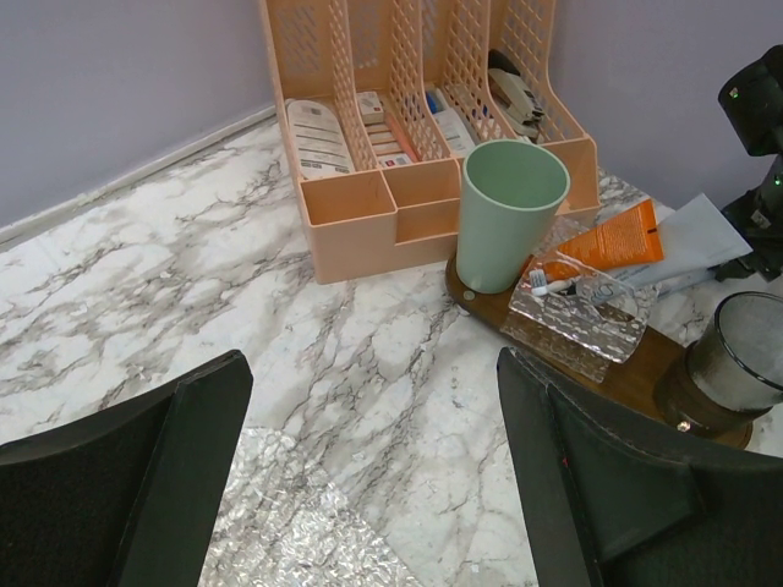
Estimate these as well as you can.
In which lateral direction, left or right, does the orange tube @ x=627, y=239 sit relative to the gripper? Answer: right
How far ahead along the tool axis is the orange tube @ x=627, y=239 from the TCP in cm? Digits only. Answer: 18.3
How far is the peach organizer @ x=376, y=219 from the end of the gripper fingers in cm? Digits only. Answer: 31.1
